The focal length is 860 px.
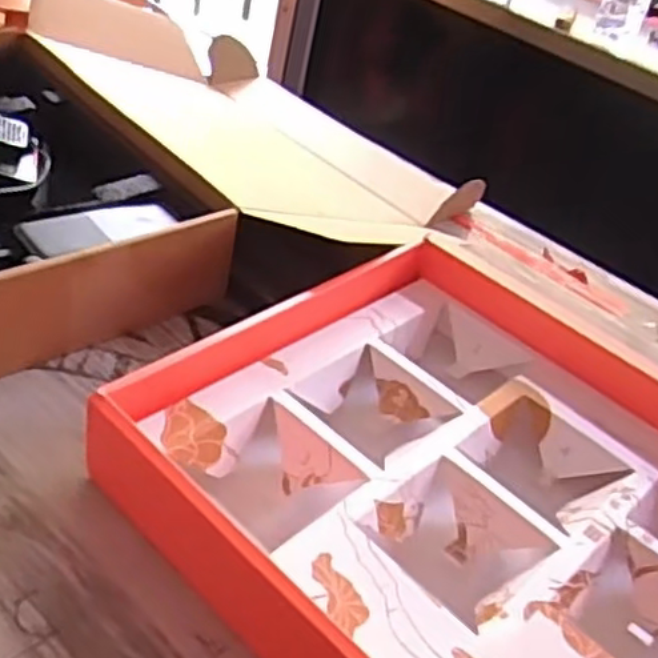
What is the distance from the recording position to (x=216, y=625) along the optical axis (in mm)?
464

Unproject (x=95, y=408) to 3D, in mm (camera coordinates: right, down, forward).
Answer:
(-133, 45, 483)

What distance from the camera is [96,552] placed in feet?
1.582

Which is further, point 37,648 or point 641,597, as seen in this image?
point 641,597

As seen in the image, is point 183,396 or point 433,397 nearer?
point 183,396

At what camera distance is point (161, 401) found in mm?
517

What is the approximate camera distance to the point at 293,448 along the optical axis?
537 mm

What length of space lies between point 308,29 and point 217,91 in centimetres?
45.1

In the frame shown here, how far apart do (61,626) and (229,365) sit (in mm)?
186

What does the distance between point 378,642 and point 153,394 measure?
190mm

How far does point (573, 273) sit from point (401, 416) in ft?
1.034

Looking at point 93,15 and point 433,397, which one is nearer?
point 433,397

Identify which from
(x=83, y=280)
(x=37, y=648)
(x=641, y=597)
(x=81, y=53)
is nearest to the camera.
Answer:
(x=37, y=648)

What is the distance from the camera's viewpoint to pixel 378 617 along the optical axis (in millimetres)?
444

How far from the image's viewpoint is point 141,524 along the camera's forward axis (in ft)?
1.624

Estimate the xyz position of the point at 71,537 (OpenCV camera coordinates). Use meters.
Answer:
(-0.147, 0.119, 0.487)

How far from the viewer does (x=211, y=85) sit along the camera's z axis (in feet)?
3.389

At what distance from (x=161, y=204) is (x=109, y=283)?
107mm

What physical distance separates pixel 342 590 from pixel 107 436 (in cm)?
15.7

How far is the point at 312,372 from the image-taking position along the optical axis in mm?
580

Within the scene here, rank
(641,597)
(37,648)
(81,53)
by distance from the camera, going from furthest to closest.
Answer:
(81,53) > (641,597) > (37,648)

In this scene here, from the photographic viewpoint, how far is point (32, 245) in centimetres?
58.4

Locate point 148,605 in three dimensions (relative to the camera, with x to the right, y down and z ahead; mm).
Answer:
(-98, 149, 465)
